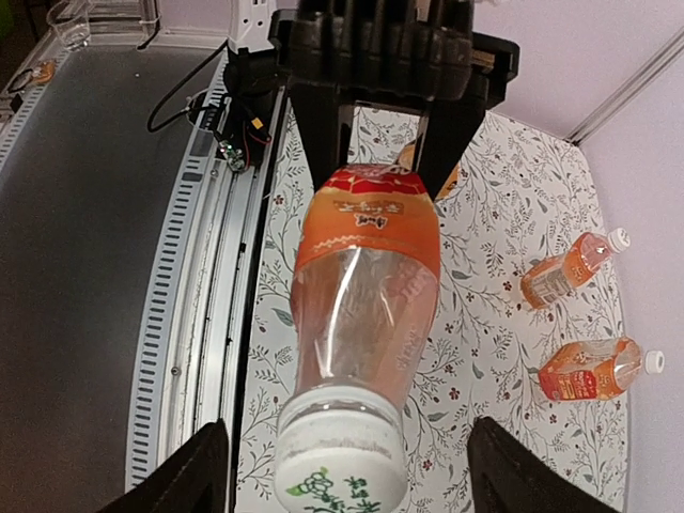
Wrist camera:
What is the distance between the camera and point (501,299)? 53.2 centimetres
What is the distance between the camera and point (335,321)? 9.7 centimetres
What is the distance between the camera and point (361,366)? 9.0 centimetres
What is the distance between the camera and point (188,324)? 41.0 centimetres
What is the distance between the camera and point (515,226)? 59.5 centimetres
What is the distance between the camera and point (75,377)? 34.6 centimetres
